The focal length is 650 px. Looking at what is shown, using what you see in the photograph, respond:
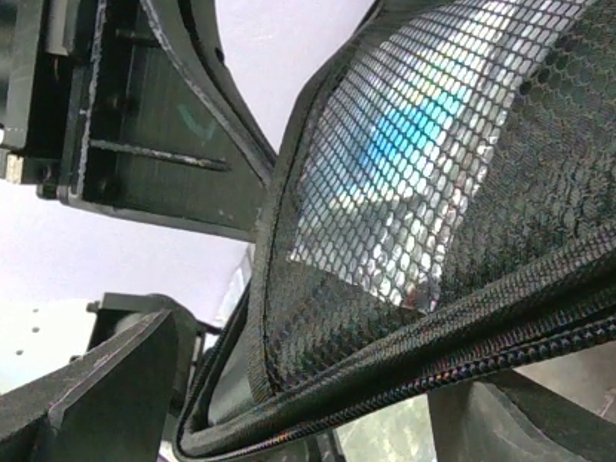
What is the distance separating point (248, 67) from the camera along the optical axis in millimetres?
683

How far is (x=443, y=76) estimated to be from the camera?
14.4cm

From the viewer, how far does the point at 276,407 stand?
0.140 meters

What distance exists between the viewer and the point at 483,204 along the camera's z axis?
114 millimetres

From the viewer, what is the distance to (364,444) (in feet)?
1.206

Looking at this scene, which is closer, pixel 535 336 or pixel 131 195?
pixel 535 336

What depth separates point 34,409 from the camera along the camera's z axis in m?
0.088

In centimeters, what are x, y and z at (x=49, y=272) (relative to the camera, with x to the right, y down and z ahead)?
(-29.5, 4.8, 74.1)

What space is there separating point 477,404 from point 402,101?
0.260 ft

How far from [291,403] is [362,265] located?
1.29 inches

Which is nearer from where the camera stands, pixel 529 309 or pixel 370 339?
pixel 529 309

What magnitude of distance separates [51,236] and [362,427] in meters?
0.485

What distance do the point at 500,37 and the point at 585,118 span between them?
3.8 cm

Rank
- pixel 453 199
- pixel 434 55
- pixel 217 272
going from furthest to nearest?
pixel 217 272
pixel 434 55
pixel 453 199

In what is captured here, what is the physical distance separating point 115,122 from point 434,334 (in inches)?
6.33

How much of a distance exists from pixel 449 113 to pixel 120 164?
13.6 cm

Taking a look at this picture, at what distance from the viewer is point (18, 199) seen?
70.4cm

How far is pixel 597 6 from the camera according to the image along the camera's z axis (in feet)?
0.388

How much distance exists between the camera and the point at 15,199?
2.307 feet

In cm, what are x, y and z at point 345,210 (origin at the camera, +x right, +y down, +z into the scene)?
(0.9, -0.5, 14.9)

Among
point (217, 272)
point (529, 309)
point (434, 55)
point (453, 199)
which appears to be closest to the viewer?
point (529, 309)

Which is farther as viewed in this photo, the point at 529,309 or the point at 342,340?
the point at 342,340

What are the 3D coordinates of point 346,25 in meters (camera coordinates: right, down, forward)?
(0.041, -0.215, 0.681)
